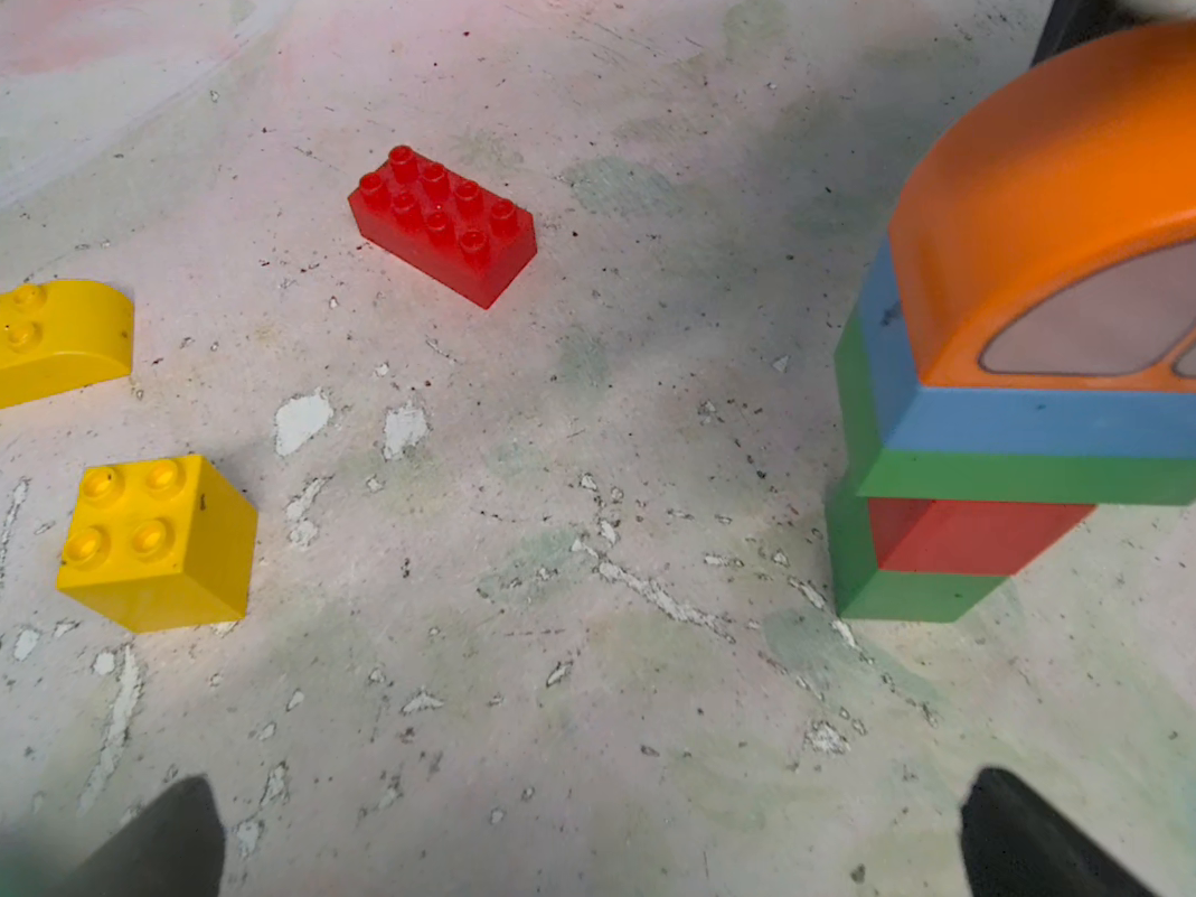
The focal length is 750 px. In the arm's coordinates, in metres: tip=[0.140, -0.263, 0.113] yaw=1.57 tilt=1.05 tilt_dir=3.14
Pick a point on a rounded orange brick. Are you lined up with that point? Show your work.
Rounded orange brick: pixel (1169, 185)
Where the gripper would land if it went straight down: (591, 836)
Offset right in the image ~ 0.070 m
Offset up in the image ~ 0.055 m
Image right, in the arm's axes = (cos(yaw), sin(yaw)) = (cos(1.57), sin(1.57)) = (0.001, 1.000)
Image up, in the arm's axes = (-sin(yaw), cos(yaw)) = (-1.000, 0.001)
Move = offset right * image right + offset up * image up = 0.070 * (0.001, 1.000) + 0.055 * (-1.000, 0.001) = (-0.055, 0.070) m
New position = tip + move = (0.140, -0.263) + (-0.055, 0.070) = (0.085, -0.193) m
Length of the move = sqrt((-0.055)**2 + 0.070**2) = 0.089 m
Lined up (within 0.02 m)? 0.089 >= 0.02, so no
